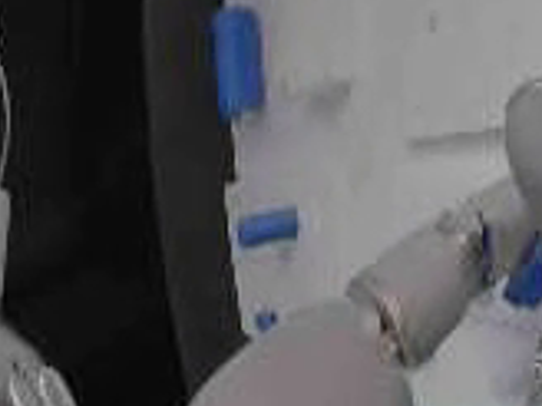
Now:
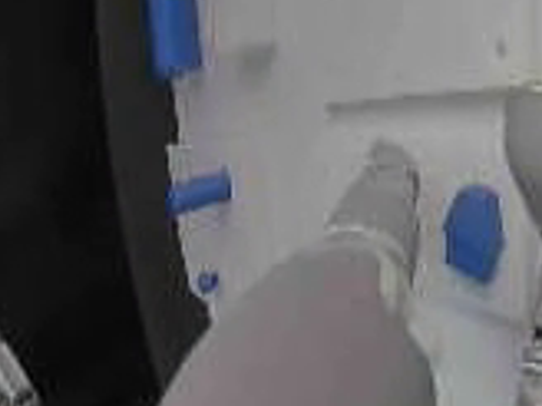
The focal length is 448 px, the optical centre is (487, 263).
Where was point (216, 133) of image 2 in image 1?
[283, 171]
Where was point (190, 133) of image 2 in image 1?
[248, 172]
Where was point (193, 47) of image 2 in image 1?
[256, 87]
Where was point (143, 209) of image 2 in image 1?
[191, 247]
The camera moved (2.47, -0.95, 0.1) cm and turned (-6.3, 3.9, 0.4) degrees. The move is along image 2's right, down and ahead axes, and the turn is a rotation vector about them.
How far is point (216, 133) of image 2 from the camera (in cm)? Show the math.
Same point in image 1: (283, 171)
Lens distortion: too large to triangulate
Estimated depth: about 27.5 cm
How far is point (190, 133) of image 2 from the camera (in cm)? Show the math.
Same point in image 1: (248, 172)
Lens distortion: too large to triangulate
Estimated depth: about 30.4 cm
